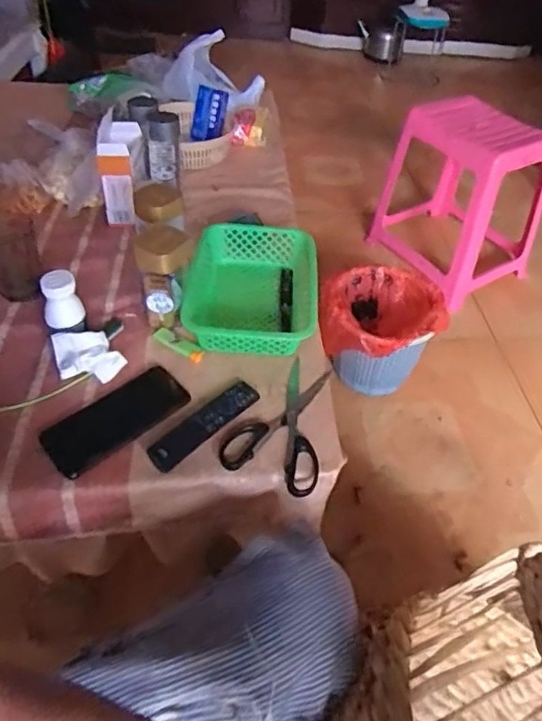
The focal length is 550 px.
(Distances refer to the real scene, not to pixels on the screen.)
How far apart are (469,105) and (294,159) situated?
605mm

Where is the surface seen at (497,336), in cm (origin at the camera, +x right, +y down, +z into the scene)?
(58.1, -7.1, 138.1)

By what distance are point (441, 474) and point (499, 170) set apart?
0.714 meters

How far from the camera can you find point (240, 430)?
2.275 feet

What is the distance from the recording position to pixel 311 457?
2.227 feet

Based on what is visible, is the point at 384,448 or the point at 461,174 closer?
the point at 384,448

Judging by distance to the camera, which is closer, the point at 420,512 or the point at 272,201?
the point at 272,201

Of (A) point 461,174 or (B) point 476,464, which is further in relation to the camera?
(A) point 461,174

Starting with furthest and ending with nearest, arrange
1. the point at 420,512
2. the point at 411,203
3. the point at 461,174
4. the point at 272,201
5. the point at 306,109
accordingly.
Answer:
the point at 306,109
the point at 411,203
the point at 461,174
the point at 420,512
the point at 272,201

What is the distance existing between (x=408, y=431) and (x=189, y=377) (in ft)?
2.199

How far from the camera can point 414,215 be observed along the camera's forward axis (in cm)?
173.4

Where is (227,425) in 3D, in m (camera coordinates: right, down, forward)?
(-0.049, 0.068, 0.691)

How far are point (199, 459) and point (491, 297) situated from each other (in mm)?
1112

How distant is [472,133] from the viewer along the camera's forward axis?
1294mm

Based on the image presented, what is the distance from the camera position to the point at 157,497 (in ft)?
2.174

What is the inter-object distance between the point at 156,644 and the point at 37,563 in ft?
0.907

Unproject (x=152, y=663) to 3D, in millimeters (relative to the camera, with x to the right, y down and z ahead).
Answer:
(-90, 228, 501)

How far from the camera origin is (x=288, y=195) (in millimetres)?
1067

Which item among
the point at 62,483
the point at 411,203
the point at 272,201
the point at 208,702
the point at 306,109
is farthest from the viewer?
the point at 306,109

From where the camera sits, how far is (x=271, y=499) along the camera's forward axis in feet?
2.307

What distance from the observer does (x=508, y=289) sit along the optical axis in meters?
1.526

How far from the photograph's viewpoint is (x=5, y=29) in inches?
61.76

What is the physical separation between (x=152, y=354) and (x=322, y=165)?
123.2cm
